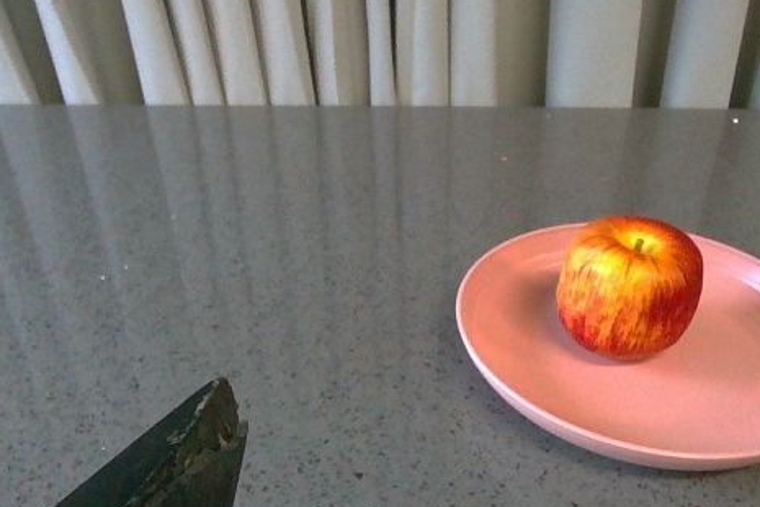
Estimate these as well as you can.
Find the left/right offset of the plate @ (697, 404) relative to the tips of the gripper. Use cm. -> Close to 11.4 cm right.
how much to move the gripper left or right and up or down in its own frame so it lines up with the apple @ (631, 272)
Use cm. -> Go 8.0 cm right and 9.1 cm down.
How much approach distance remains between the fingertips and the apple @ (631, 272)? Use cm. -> Approx. 17.9 cm.
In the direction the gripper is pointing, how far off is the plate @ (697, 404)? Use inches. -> Estimated 6.1 in.
